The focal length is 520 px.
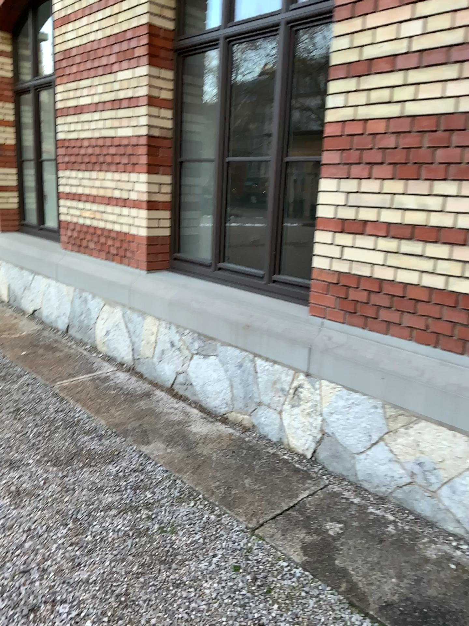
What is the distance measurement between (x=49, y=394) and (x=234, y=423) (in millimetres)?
1448

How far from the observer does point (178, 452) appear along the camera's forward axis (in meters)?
3.07

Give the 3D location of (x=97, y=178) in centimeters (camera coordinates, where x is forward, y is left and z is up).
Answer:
(460, 121, 113)

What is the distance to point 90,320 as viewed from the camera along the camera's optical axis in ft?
15.7

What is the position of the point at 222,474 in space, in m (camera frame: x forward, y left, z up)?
(2.85, 0.06, -0.93)

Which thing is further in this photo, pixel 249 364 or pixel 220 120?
pixel 220 120

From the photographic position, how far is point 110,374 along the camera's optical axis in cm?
421

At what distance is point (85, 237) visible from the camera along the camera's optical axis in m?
4.93

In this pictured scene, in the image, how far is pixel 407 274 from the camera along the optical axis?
8.25ft

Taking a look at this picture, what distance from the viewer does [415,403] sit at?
97.1 inches

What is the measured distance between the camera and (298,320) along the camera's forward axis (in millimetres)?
3059

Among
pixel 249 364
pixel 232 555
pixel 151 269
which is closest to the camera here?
pixel 232 555

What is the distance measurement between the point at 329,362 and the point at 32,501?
1.68 metres

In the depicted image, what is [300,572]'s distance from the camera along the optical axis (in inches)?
84.9

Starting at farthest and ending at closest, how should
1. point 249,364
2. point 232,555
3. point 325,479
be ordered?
point 249,364 > point 325,479 > point 232,555

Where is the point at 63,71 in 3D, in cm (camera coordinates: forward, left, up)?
(493, 162, 224)

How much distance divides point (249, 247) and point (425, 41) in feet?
5.70

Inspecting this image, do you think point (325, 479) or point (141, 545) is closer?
point (141, 545)

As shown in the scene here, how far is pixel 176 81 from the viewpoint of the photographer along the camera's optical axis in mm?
4078

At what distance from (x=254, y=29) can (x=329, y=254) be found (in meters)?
1.61

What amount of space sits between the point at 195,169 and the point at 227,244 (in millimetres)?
701

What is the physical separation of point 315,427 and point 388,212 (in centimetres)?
126

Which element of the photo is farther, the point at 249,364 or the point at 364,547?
the point at 249,364
